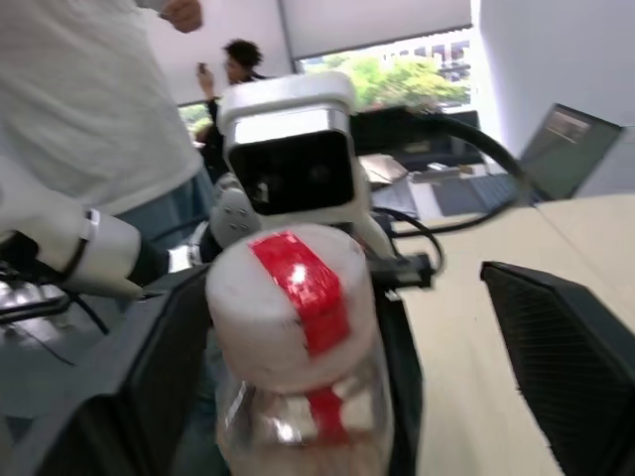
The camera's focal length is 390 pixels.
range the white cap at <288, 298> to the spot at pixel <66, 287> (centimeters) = 28
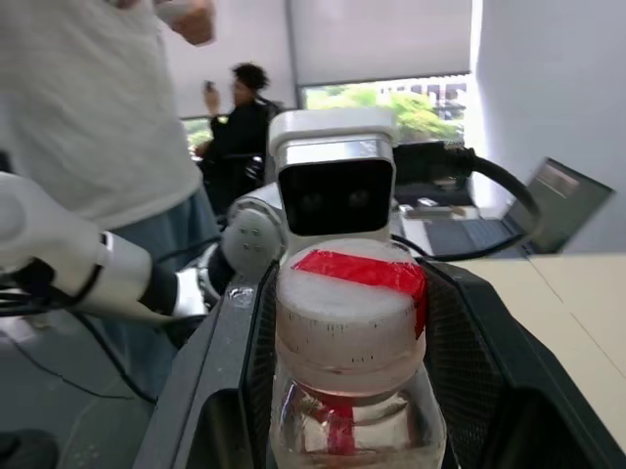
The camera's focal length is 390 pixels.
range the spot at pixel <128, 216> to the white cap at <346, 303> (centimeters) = 79
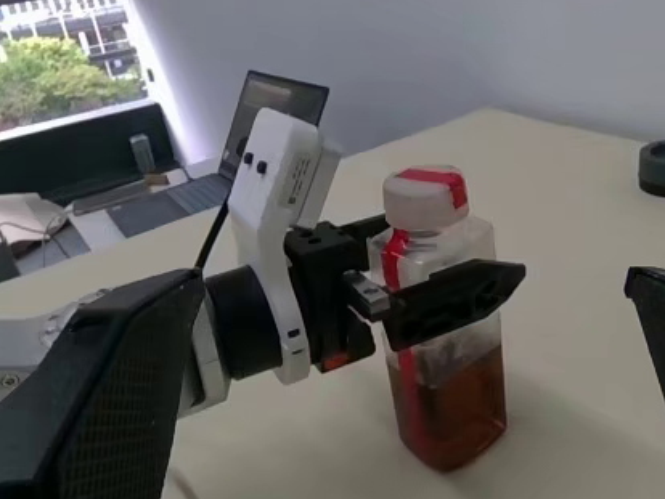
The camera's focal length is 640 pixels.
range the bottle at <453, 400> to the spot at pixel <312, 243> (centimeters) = 11
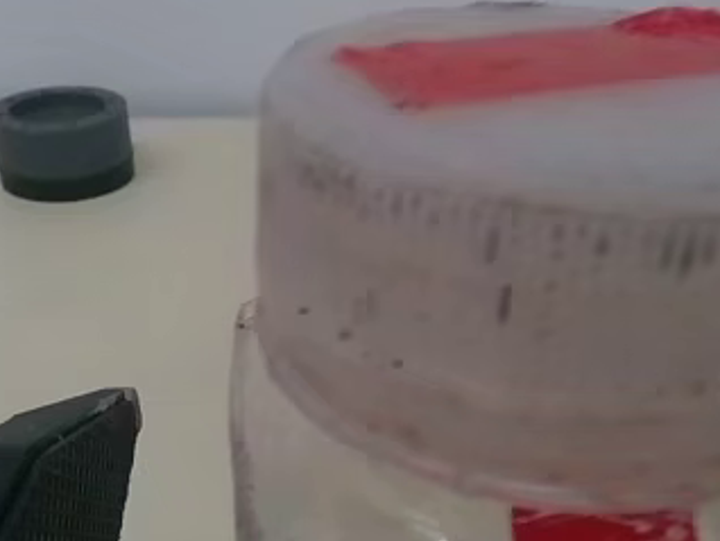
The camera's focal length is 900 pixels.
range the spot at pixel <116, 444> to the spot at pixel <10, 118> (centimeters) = 36
